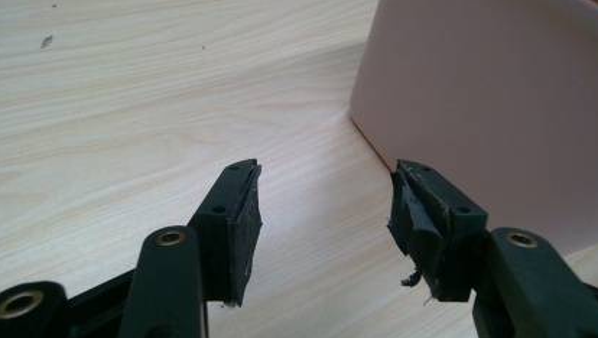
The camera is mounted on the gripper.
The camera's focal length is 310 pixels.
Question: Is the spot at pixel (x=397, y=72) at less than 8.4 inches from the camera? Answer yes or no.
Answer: Yes.

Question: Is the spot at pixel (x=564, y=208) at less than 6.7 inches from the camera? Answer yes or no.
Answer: Yes.

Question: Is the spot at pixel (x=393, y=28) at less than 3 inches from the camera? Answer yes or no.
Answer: No.

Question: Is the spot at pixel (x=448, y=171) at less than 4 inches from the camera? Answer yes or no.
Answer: No.

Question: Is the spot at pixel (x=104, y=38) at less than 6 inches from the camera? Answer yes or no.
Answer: No.

